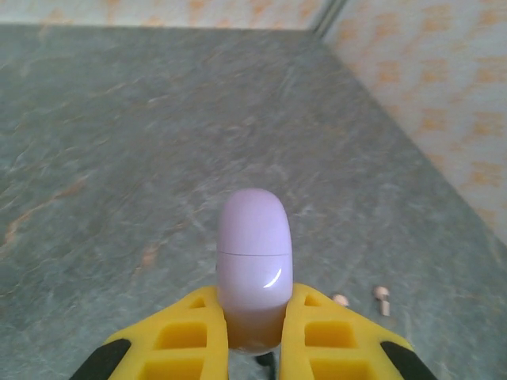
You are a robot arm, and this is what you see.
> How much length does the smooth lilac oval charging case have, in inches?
1.7
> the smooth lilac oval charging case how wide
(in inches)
0.7
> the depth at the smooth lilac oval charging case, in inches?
3.0
